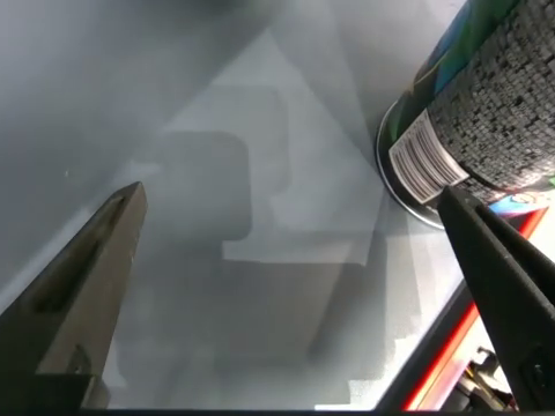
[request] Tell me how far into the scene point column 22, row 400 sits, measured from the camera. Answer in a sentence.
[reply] Point column 22, row 400 is at a depth of 5.9 centimeters.
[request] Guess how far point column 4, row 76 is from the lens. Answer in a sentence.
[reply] Seen from the camera, point column 4, row 76 lies at a depth of 17.7 centimeters.
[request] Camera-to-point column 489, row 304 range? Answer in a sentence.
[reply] The distance from the camera to point column 489, row 304 is 10.1 centimeters.
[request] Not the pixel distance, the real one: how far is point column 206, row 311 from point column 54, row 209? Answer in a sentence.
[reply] Point column 206, row 311 and point column 54, row 209 are 8.0 centimeters apart.
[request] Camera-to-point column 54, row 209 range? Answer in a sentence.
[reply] Seen from the camera, point column 54, row 209 lies at a depth of 16.0 centimeters.
